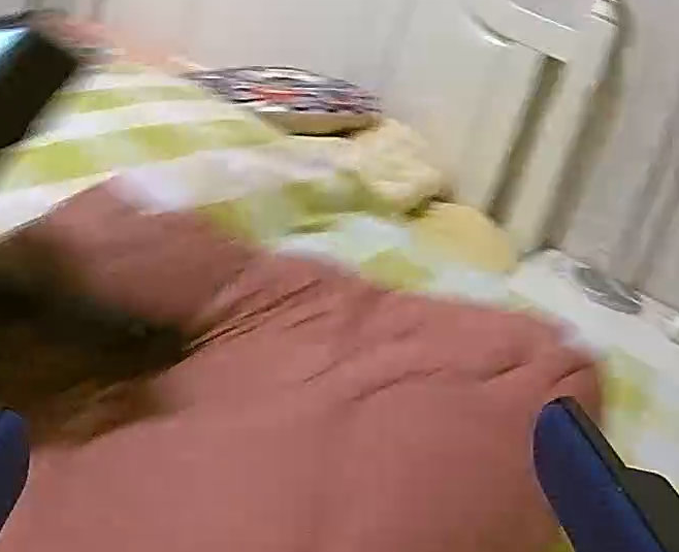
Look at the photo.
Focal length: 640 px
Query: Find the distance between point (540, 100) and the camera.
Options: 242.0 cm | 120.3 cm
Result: 120.3 cm
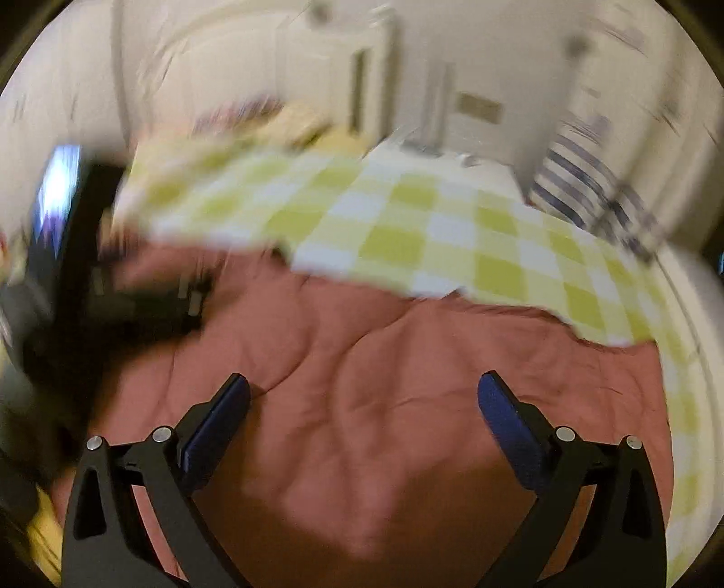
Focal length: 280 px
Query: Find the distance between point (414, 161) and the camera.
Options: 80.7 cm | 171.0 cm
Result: 80.7 cm
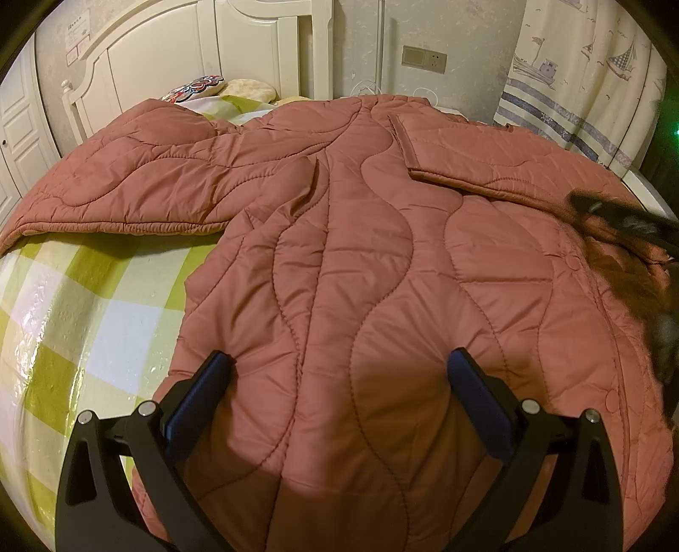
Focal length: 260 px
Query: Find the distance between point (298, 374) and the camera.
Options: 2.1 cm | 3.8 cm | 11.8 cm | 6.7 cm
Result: 11.8 cm
